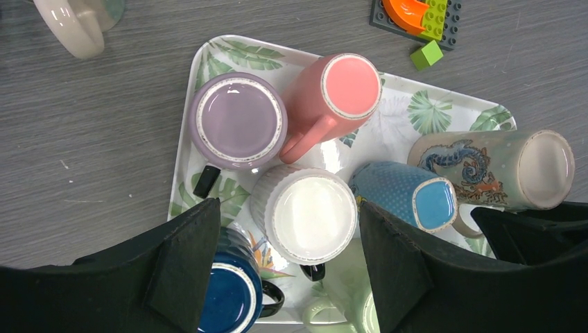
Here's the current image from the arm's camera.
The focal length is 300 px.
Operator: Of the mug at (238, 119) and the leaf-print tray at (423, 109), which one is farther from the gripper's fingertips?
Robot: the leaf-print tray
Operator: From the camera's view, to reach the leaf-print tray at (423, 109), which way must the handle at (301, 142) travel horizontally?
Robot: right
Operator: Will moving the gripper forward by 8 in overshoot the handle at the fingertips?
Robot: yes
